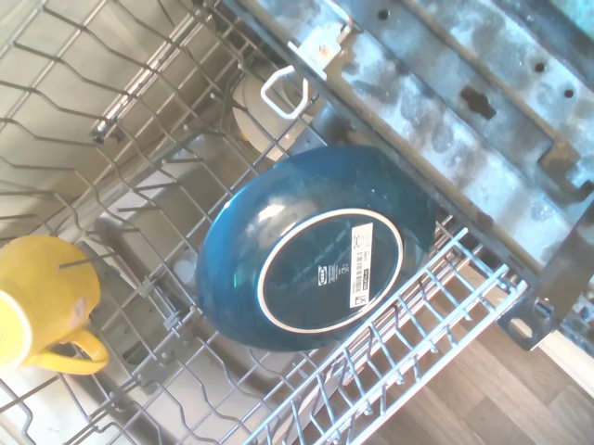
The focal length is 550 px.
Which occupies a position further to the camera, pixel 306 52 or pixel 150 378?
pixel 150 378

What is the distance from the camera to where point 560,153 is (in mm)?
282

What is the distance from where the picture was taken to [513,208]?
0.284 m

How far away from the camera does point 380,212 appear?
1.298 feet

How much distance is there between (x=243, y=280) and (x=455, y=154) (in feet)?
0.645

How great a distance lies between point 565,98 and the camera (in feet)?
0.923

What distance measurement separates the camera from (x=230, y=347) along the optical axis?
0.577 meters

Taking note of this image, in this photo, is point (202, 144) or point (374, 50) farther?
point (202, 144)

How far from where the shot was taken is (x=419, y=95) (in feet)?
0.938

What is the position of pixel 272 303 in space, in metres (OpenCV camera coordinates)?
(-0.025, 0.061, 0.432)

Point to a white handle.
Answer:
(277, 96)

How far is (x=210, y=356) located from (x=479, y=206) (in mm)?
376

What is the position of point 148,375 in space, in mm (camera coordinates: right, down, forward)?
(-161, 155, 577)

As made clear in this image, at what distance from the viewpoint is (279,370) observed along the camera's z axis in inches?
22.71

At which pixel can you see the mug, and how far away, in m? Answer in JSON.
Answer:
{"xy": [42, 306], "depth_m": 0.483}

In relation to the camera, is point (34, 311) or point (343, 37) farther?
point (34, 311)

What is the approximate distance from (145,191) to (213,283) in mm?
191

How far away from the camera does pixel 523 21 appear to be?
0.285 meters

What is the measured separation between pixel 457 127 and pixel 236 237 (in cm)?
18.6
